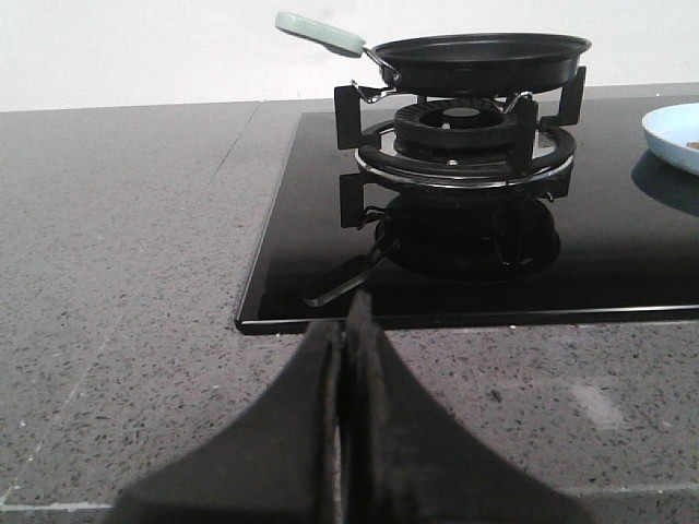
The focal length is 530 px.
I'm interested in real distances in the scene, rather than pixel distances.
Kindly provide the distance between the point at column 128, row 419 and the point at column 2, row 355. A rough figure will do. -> about 84 millimetres
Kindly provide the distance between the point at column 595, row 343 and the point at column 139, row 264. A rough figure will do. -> about 245 millimetres
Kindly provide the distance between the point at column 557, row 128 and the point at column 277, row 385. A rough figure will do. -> about 440 millimetres
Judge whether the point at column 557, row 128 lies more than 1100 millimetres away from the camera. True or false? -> false
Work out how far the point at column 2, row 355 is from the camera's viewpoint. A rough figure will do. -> about 242 millimetres
